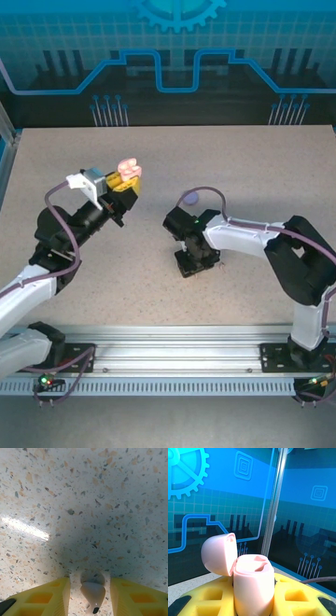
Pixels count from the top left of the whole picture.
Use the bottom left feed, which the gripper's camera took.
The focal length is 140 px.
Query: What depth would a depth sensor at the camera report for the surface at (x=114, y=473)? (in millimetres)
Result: 67 millimeters
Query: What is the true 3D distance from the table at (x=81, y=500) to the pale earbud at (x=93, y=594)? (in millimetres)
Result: 57 millimeters
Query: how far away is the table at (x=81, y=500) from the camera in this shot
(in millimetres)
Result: 73 millimeters
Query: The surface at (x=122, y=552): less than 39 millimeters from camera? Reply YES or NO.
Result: NO
